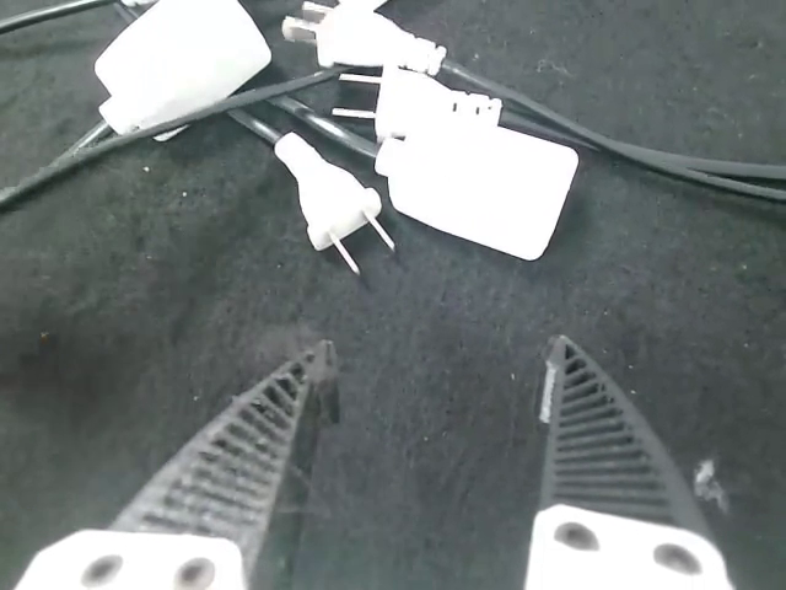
> Does the white adapter at (486, 184) measure less than 2.3cm from side to side?
no
> How long is the white adapter at (486, 184), as best you can tell?
5.7cm
> need distance the plug at (337, 203) to the white adapter at (486, 184)
4.5cm
